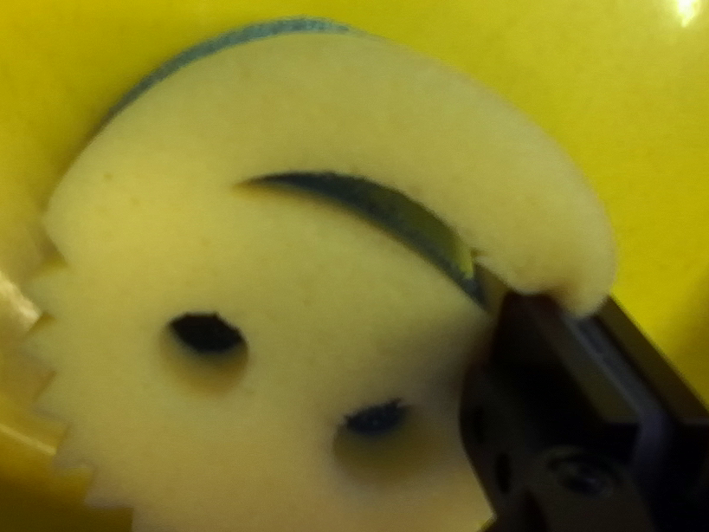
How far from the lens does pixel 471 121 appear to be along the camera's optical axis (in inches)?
5.45

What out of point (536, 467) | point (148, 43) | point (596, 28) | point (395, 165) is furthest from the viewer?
point (596, 28)

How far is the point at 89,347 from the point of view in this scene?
0.487 feet

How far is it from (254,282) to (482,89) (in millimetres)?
43

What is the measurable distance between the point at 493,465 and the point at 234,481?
47 millimetres

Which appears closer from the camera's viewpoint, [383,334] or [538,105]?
[383,334]

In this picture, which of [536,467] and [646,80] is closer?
[536,467]

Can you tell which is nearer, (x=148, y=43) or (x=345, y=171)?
(x=345, y=171)

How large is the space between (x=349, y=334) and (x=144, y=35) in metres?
0.070

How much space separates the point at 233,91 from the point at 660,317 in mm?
130

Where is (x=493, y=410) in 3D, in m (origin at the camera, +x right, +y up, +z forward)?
(0.020, -0.021, 0.140)

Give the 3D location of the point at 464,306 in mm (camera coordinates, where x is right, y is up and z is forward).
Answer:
(17, -7, 151)

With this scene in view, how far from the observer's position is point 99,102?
175 mm

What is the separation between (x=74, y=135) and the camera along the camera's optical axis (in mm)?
175

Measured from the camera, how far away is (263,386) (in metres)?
0.155

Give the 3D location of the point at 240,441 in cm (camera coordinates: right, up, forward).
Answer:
(-2.0, -3.1, 15.9)

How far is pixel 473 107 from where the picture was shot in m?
0.138

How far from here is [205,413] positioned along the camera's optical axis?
15.6cm

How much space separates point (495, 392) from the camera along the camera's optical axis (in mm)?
142

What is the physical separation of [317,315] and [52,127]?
0.218 feet

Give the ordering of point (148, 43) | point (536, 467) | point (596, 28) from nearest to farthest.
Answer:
point (536, 467) → point (148, 43) → point (596, 28)

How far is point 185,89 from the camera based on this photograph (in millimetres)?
134

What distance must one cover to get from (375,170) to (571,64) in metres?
0.076
